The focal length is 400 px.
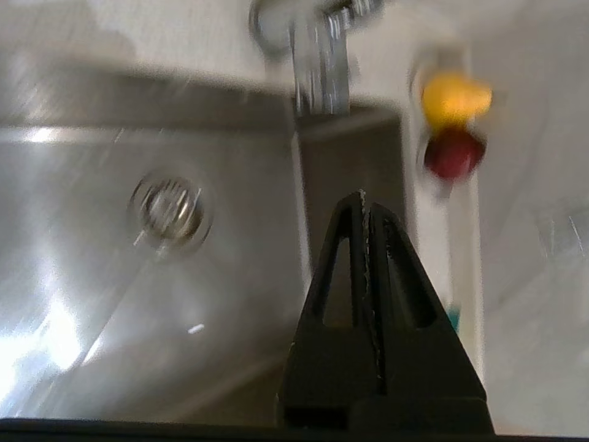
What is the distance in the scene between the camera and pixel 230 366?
24.63 inches

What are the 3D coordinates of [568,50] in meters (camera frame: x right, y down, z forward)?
(0.383, -0.239, 0.528)

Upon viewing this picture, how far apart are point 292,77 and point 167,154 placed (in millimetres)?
223

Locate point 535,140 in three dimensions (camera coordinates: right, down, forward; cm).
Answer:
(36.0, -12.0, 56.6)

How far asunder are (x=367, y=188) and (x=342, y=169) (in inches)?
2.33

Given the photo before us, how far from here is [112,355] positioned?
0.50 m

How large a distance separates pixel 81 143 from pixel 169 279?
7.88 inches

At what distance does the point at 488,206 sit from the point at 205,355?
1.636 feet

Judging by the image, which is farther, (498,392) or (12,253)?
(498,392)

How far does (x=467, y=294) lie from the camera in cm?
64.9

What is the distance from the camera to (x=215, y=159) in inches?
23.77

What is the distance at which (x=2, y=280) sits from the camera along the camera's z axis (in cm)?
42.5

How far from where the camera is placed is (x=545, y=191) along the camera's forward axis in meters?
0.56

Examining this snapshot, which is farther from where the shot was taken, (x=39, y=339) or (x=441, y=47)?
(x=441, y=47)

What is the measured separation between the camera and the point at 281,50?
379mm

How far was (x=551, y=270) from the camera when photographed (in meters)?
0.57

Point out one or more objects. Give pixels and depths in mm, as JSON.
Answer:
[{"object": "drain strainer", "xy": [170, 208], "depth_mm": 555}]
